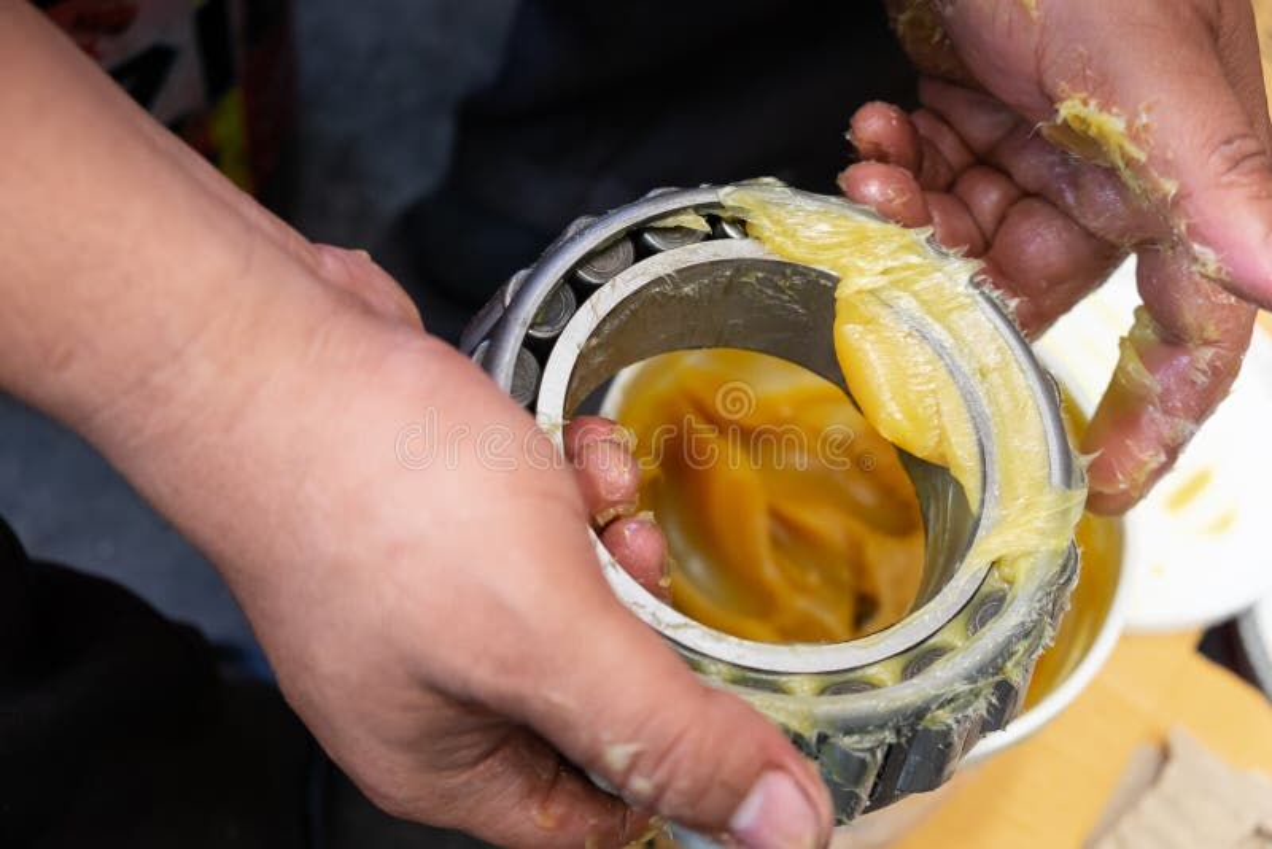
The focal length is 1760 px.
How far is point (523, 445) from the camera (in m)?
0.31
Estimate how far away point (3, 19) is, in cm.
29.8
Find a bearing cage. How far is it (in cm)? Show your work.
Position in the image: (819, 705)
Edge pixels: (547, 251), (977, 738)
Size in pixels = √((977 - 547)² + (738 - 251)²) = 650 px
Real size ≈ 12.0 cm
Depth = focal length · real size / size in pixels = 1760 · 12.0 / 650 = 32.5 cm
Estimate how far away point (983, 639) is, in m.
0.33
